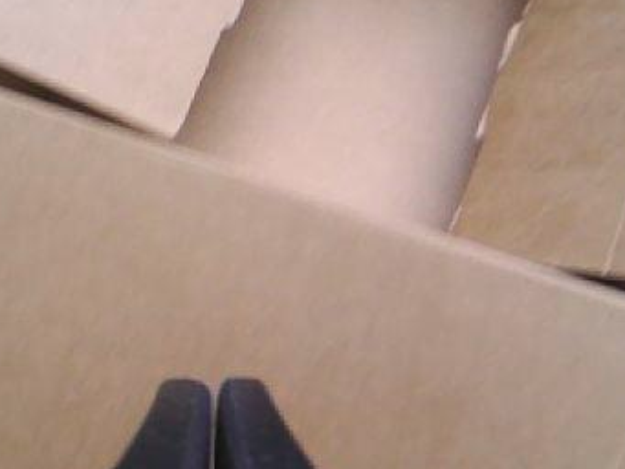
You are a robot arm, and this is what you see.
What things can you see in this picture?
cardboard flaps and dark gripper fingers

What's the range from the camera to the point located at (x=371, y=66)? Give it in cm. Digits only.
43.8

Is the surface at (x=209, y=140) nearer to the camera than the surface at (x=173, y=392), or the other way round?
surface at (x=173, y=392)

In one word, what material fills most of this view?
cardboard

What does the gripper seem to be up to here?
possibly handling a cardboard box

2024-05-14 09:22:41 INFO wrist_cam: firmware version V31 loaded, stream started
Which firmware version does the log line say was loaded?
V31

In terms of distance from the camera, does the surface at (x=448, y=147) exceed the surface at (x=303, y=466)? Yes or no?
Yes

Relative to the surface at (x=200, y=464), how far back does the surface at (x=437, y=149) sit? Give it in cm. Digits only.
33.2

